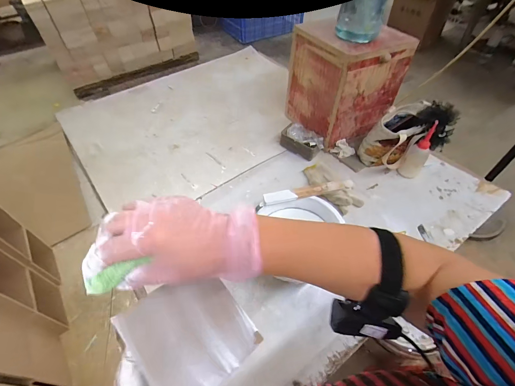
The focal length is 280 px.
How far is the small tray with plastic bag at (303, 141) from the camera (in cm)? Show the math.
Opposite edges: (281, 131), (319, 151)
Physical size ≈ 13.7 cm
Apparent size = √((319 − 281)² + (151 − 131)²) = 43 px
Distance = focal length × physical size / apparent size = 280 × 13.7 / 43 = 89.2 cm
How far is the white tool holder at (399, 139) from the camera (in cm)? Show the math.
Opposite edges: (421, 100), (370, 166)
Physical size ≈ 24.6 cm
Apparent size = √((421 − 370)² + (166 − 100)²) = 83 px
Distance = focal length × physical size / apparent size = 280 × 24.6 / 83 = 83.0 cm
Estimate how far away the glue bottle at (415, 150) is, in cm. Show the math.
Opposite edges: (437, 120), (404, 177)
Physical size ≈ 18.8 cm
Apparent size = √((437 − 404)² + (177 − 120)²) = 66 px
Distance = focal length × physical size / apparent size = 280 × 18.8 / 66 = 79.8 cm
